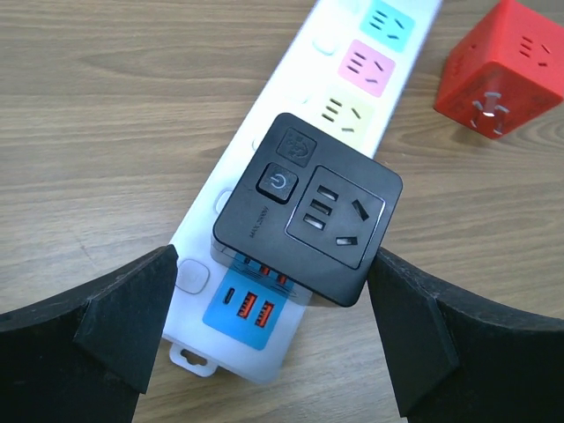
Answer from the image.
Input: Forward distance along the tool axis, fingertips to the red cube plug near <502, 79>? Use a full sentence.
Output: The axial distance from the jaws to the red cube plug near <502, 79> is 5.0 inches.
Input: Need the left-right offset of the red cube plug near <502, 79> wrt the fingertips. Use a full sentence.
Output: The left/right gap between the gripper fingers and the red cube plug near <502, 79> measures 5.8 inches to the right.
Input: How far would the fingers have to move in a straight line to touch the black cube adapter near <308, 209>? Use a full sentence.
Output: The distance separating the black cube adapter near <308, 209> from the fingertips is 1.3 inches.
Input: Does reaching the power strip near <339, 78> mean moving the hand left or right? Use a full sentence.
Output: In the photo, the power strip near <339, 78> is found to the right of the gripper.
